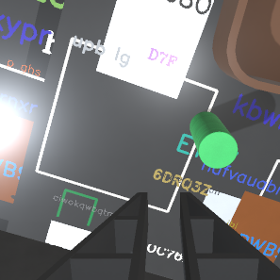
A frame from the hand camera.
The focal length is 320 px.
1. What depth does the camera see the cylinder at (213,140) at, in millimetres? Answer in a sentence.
Looking through the camera, the cylinder at (213,140) is about 278 millimetres away.
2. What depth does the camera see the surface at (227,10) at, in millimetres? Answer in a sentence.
Looking through the camera, the surface at (227,10) is about 284 millimetres away.
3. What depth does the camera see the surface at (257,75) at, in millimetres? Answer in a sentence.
Looking through the camera, the surface at (257,75) is about 332 millimetres away.
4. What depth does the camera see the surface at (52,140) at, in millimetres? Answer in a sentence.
Looking through the camera, the surface at (52,140) is about 370 millimetres away.
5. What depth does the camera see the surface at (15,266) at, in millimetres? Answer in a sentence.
Looking through the camera, the surface at (15,266) is about 753 millimetres away.
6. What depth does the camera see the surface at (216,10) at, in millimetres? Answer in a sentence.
Looking through the camera, the surface at (216,10) is about 317 millimetres away.
